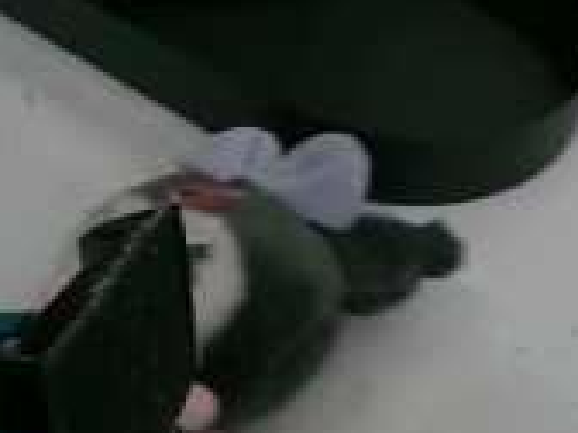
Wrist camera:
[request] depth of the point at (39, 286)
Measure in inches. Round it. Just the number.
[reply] 9
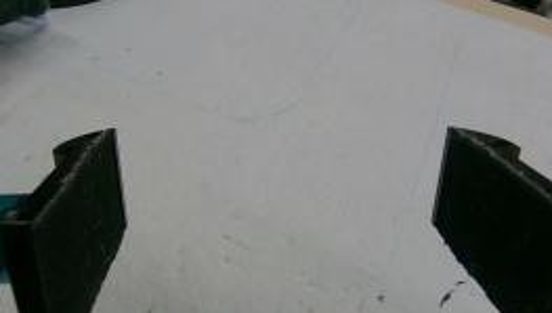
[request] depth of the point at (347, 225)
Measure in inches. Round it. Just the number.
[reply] 8
